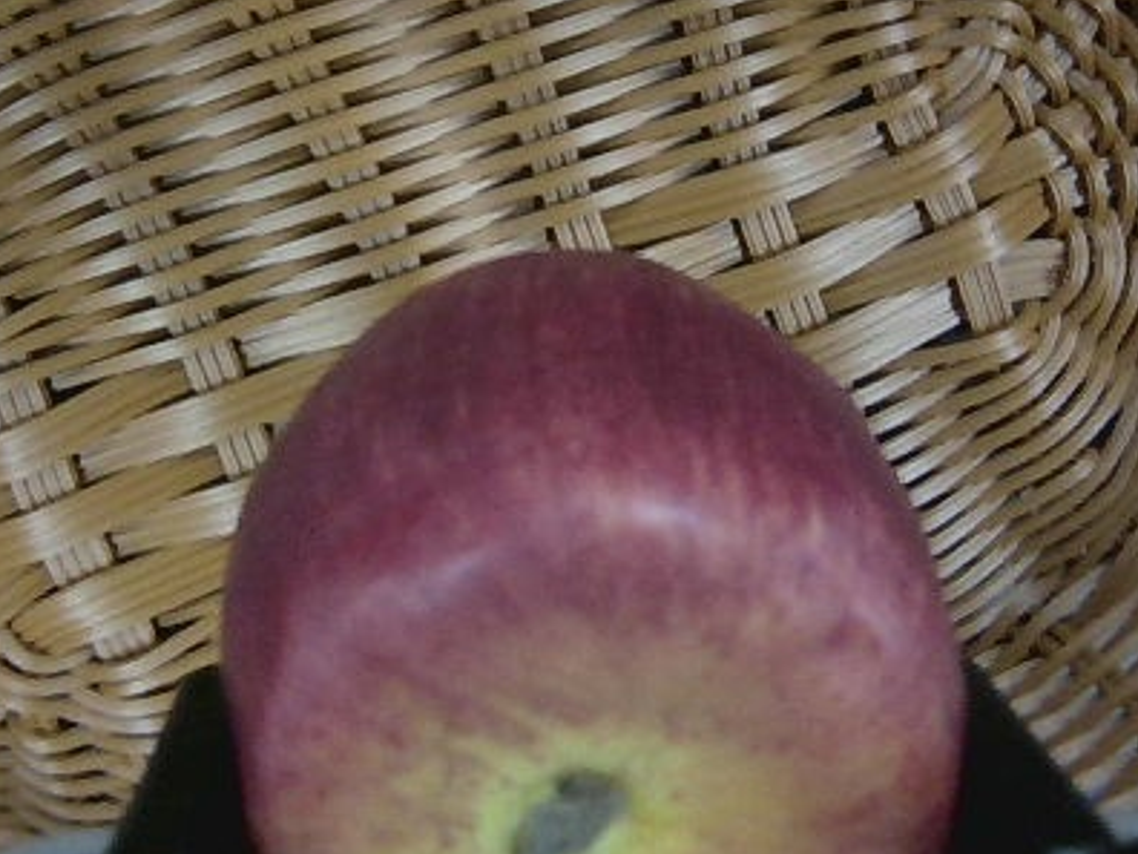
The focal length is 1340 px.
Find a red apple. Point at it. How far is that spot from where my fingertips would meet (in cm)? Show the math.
Where the fingertips would meet: at (575, 720), depth ≈ 16.0 cm
Red apple: at (590, 648), depth ≈ 11.2 cm
Forward = object depth − fingertip depth = 11.2 − 16.0 = -4.8 cm
Right of the fingertips ≈ -0.2 cm
Down from the fingertips ≈ -2.3 cm
Distance = √(forward² + right² + down²) = √((-4.8)² + (-0.2)² + (-2.3)²) = 5.3 cm
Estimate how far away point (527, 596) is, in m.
0.112
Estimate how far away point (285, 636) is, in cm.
12.0
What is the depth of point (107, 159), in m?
0.215
